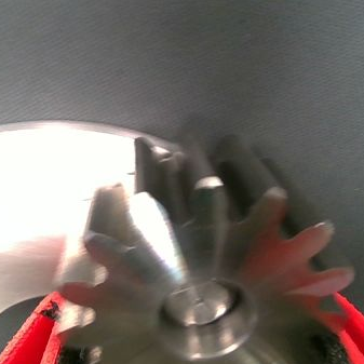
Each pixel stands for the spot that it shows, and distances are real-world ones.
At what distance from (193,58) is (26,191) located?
4.7 cm

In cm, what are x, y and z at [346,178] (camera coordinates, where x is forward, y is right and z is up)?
(10.6, 4.1, 0.1)

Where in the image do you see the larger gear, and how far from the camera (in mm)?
[206, 285], 72 mm

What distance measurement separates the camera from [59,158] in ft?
0.30

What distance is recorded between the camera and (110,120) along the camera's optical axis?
0.305 ft

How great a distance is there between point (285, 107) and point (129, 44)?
0.04 metres

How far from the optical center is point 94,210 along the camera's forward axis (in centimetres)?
6.9

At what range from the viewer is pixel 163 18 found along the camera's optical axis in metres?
0.09

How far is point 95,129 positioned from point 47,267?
36mm

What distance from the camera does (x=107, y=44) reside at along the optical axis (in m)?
0.09

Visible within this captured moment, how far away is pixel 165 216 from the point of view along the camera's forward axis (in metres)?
0.06

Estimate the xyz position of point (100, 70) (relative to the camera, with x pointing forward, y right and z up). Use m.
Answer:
(0.088, -0.018, 0.024)

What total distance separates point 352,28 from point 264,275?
0.191 feet

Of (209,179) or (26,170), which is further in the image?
(26,170)

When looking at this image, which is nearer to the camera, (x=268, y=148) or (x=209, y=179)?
(x=209, y=179)

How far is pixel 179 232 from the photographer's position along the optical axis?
62 millimetres

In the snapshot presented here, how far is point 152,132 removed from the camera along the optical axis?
0.10 m
